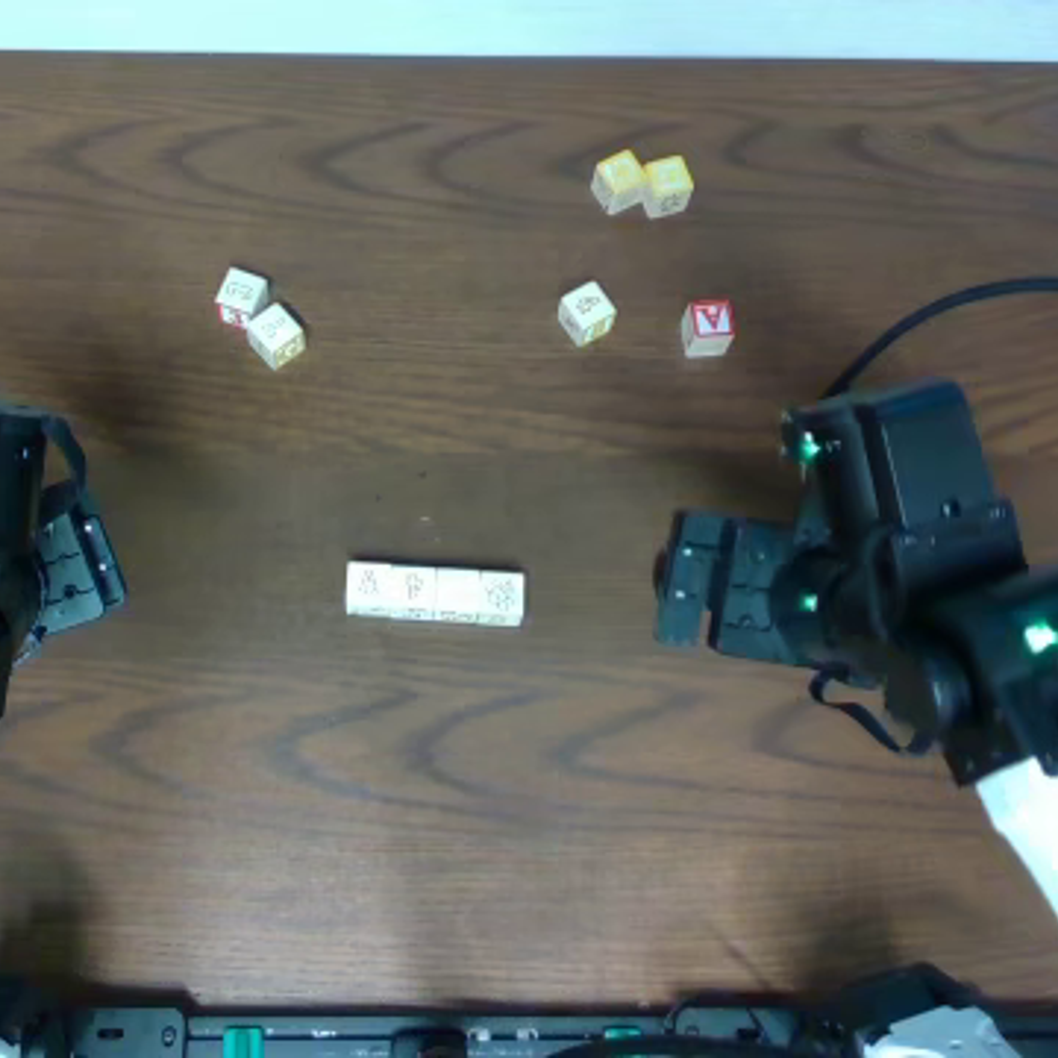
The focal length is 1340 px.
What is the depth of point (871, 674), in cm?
56.3
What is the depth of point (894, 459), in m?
0.508
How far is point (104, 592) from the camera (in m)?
0.670
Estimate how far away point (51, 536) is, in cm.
64.1
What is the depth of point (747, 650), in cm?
63.3
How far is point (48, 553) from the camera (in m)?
0.643
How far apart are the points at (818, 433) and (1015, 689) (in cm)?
13.4
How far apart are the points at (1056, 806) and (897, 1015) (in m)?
0.290
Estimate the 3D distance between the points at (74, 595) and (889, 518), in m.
0.369
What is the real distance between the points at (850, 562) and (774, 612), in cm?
5.6
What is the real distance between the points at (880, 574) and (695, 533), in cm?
10.9
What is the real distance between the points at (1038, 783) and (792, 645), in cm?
18.4
